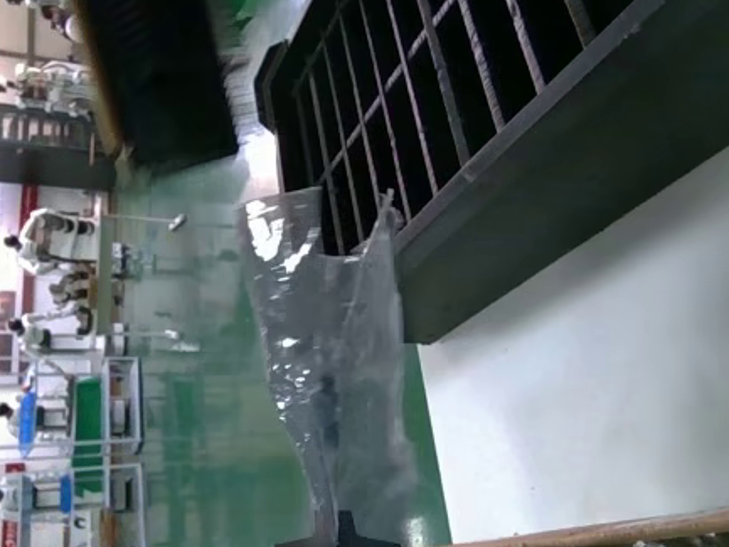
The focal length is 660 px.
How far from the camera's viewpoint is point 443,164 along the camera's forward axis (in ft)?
1.636

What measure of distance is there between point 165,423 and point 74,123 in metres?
3.662

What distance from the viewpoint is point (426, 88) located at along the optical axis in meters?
0.524

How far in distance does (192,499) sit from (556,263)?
185.64 inches

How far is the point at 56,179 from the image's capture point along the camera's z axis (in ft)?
23.881

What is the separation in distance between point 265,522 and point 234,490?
0.508 m

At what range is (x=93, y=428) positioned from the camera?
5997mm

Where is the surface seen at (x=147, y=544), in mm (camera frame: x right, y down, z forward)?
(-2008, 2513, 5891)

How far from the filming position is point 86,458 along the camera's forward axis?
5.946m

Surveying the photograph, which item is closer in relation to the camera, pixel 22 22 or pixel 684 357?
pixel 684 357

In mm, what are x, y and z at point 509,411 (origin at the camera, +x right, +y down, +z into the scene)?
(126, 122, 589)

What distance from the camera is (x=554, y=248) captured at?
53.0cm

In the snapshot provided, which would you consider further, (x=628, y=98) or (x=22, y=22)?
(x=22, y=22)

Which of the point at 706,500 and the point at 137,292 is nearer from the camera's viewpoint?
the point at 706,500

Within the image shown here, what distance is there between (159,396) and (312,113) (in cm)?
567.6

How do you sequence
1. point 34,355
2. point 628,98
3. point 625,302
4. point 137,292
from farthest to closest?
1. point 137,292
2. point 34,355
3. point 625,302
4. point 628,98

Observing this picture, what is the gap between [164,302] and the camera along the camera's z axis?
5863 millimetres

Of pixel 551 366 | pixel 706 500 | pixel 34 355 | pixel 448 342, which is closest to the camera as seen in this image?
pixel 706 500

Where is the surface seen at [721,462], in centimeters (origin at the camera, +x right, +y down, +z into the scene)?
(22.0, 11.7, 42.2)

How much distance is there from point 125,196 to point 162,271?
2160 millimetres

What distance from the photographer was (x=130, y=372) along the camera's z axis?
652.7 cm

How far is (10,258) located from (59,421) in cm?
217.8

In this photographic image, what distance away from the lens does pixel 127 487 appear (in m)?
6.095
